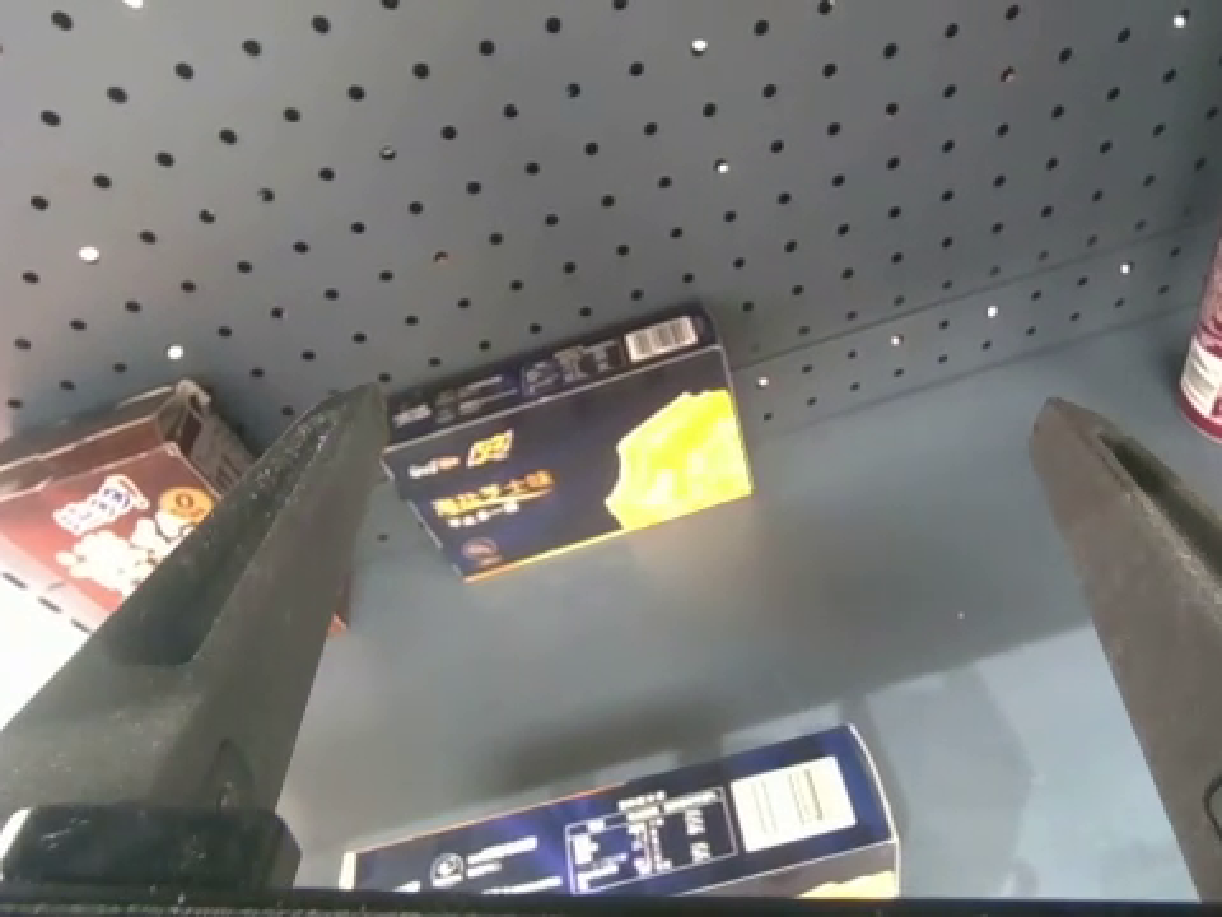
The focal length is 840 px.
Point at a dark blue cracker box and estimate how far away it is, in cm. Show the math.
Pixel: (558, 449)
Opposite edges: (403, 496), (732, 396)
Size in the image = √((732 − 403)² + (496 − 396)²) = 344 px
Real size ≈ 16.2 cm
Depth = focal length × real size / size in the image = 840 × 16.2 / 344 = 39.6 cm
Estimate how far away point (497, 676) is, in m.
0.408
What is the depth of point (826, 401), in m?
0.460
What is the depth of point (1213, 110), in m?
0.379
